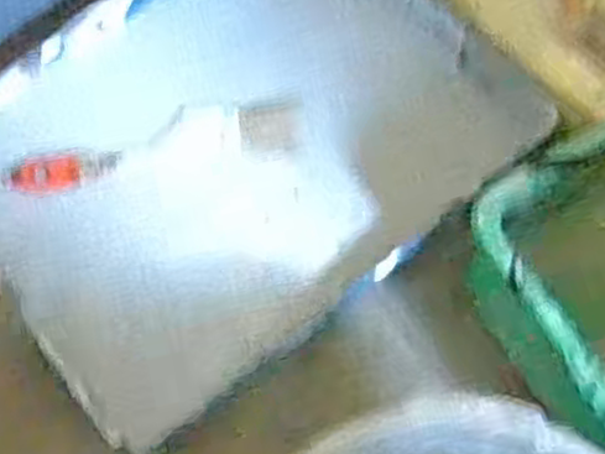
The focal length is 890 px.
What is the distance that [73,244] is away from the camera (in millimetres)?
600

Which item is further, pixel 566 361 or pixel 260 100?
pixel 260 100

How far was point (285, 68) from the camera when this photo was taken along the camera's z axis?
653 mm

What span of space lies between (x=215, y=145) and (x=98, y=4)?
14.3cm

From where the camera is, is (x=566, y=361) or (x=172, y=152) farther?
(x=172, y=152)

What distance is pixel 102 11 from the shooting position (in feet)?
2.13

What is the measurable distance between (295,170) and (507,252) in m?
0.18

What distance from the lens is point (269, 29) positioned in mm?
659

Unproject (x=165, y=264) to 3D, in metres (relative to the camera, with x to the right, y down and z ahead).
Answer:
(-0.094, 0.026, 0.609)

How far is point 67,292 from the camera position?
0.59 m

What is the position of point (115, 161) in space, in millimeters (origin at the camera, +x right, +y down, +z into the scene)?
(-132, -47, 623)

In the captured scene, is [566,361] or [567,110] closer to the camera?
[566,361]

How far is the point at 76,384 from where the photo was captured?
0.56m

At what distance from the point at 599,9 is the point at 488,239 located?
0.24 metres

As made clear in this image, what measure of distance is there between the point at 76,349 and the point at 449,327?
25.7 cm

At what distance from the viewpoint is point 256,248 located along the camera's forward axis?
0.62m

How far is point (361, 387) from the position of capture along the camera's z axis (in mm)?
631

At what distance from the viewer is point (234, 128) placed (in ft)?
2.10

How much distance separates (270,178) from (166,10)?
15.0 centimetres

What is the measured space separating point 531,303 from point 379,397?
0.524 feet

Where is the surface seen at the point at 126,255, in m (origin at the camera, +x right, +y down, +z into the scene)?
(-0.120, 0.020, 0.606)
